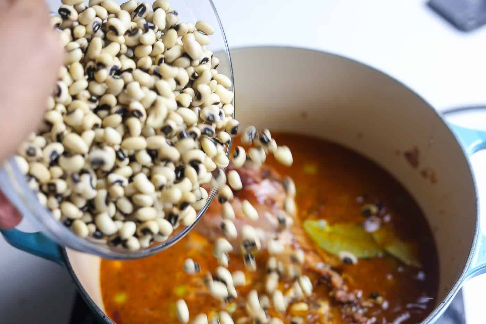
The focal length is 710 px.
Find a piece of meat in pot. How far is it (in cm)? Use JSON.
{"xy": [259, 197], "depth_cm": 42.9}
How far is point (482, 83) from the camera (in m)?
0.485
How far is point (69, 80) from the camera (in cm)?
32.5
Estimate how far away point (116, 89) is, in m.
0.330
